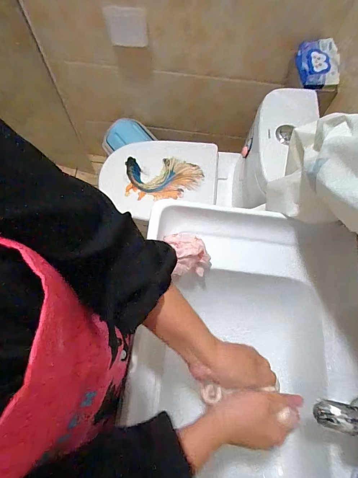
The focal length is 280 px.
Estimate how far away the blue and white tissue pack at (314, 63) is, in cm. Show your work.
Endpoints: (318, 39), (318, 89)
Physical span ~ 14.9 cm
Apparent span = 89 - 39 = 50 px
Depth = focal length * physical span / apparent span = 280 * 14.9 / 50 = 83.4 cm
